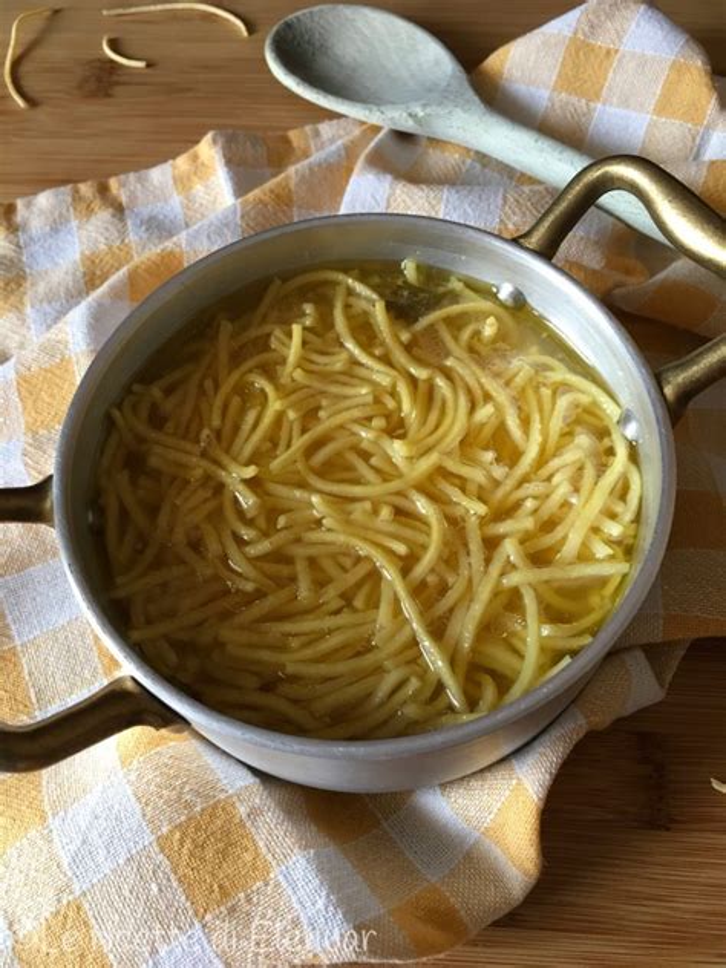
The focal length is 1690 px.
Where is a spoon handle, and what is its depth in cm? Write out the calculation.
Position in the image: (530, 156)
Edge pixels: (441, 111), (665, 239)
Size in pixels = sqrt((665 - 441)**2 + (239 - 111)**2) = 258 px
True size ~ 8.2 cm
Depth = focal length * true size / size in pixels = 1690 * 8.2 / 258 = 53.7 cm
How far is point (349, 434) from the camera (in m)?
0.475
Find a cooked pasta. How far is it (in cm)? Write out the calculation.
Position in the image: (365, 504)
Edge pixels: (107, 536), (636, 472)
Size in pixels = sqrt((636 - 107)**2 + (536 - 472)**2) = 533 px
True size ~ 14.4 cm
Depth = focal length * true size / size in pixels = 1690 * 14.4 / 533 = 45.7 cm
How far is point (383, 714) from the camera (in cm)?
43.1
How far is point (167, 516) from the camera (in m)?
0.460
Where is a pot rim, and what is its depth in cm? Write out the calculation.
Position in the image: (362, 746)
Edge pixels: (54, 498), (656, 562)
Size in pixels = sqrt((656 - 54)**2 + (562 - 498)**2) = 605 px
True size ~ 14.4 cm
Depth = focal length * true size / size in pixels = 1690 * 14.4 / 605 = 40.2 cm
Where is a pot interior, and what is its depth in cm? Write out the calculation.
Position in the image: (363, 247)
Edge pixels: (74, 398), (653, 380)
Size in pixels = sqrt((653 - 74)**2 + (398 - 380)**2) = 579 px
True size ~ 16.2 cm
Depth = focal length * true size / size in pixels = 1690 * 16.2 / 579 = 47.3 cm
